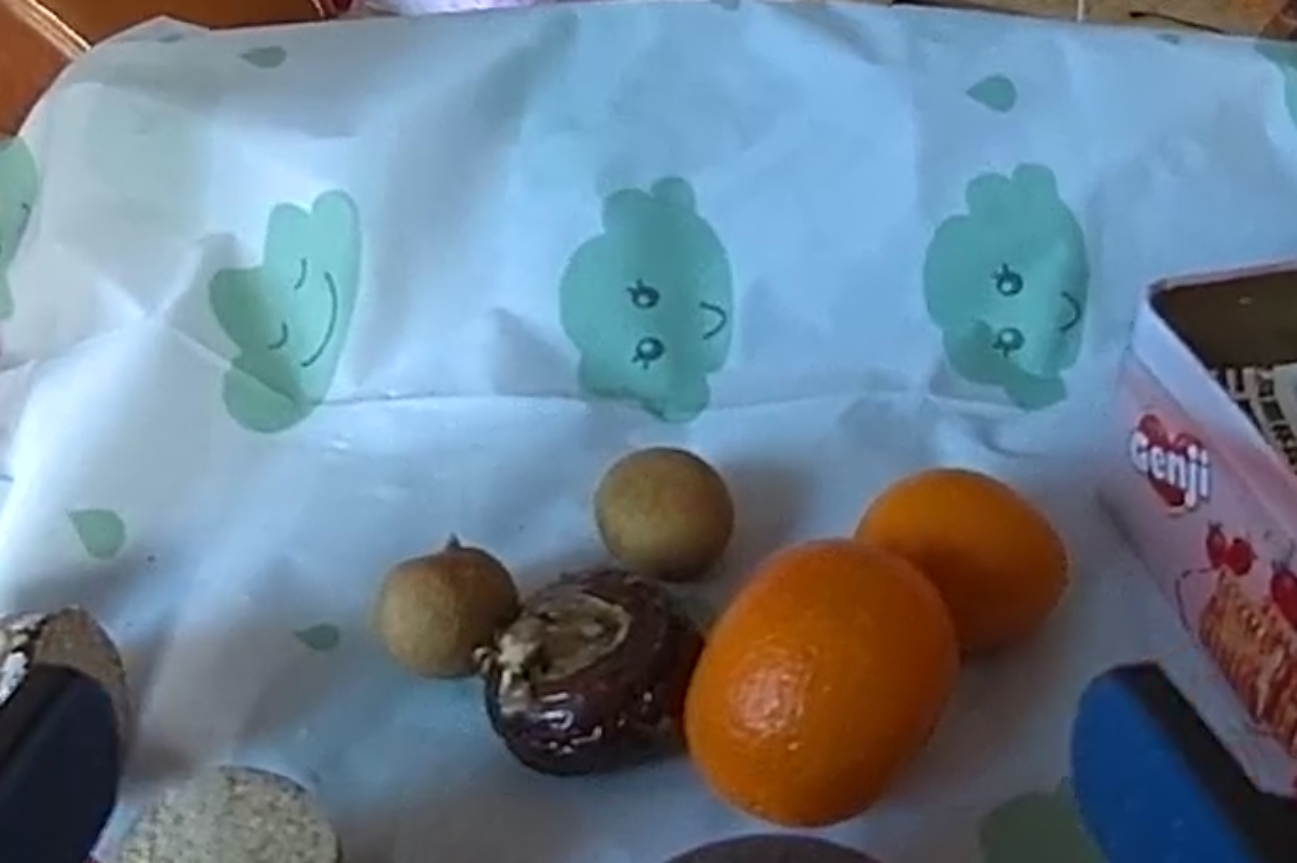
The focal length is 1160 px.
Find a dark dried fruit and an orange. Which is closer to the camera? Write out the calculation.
Dark dried fruit: pixel (587, 677), depth: about 17.8 cm
Orange: pixel (828, 669), depth: about 15.7 cm
Compare the depths: 15.7 < 17.8
Closer to the camera: orange
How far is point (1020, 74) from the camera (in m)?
0.29
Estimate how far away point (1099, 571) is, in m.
0.22
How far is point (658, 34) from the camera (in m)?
0.32
